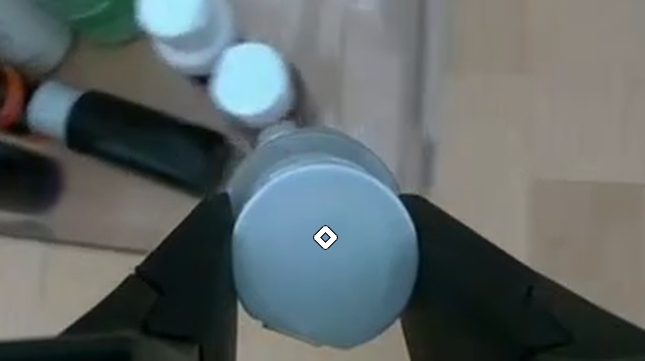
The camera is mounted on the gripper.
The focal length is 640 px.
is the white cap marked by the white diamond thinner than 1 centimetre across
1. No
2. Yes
1
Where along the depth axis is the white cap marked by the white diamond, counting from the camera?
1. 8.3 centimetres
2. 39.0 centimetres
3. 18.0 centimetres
1
